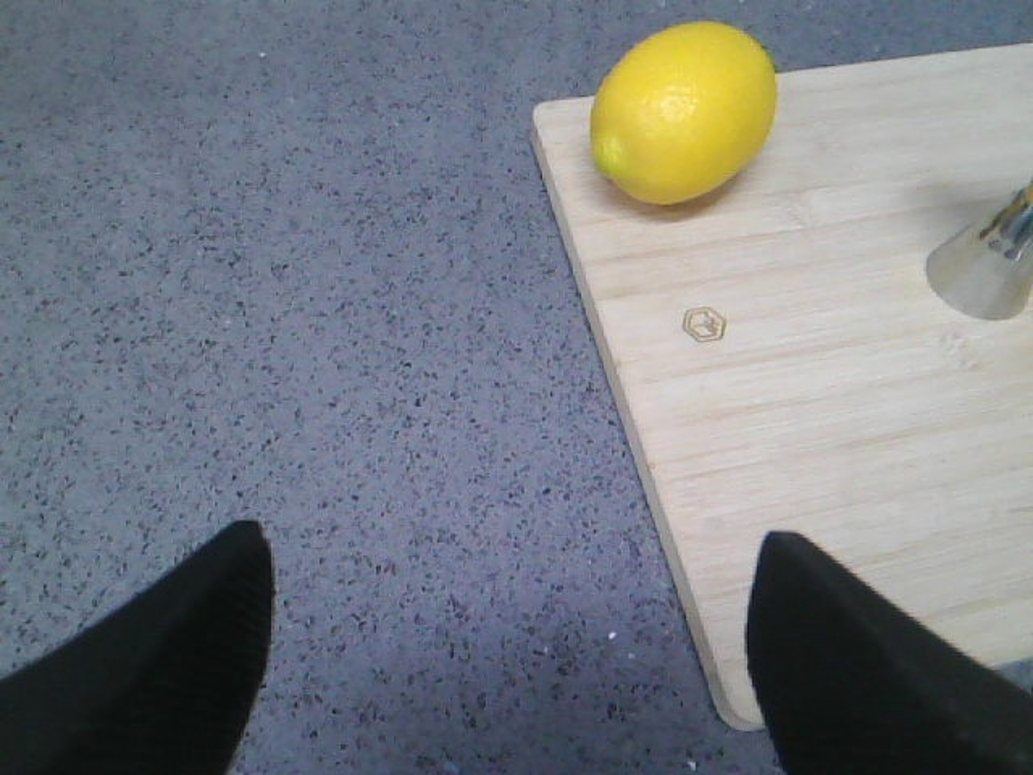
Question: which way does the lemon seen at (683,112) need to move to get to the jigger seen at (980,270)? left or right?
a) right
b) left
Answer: a

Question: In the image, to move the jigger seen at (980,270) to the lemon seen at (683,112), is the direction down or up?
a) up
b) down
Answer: a

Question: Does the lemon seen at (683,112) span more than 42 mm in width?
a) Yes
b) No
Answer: a

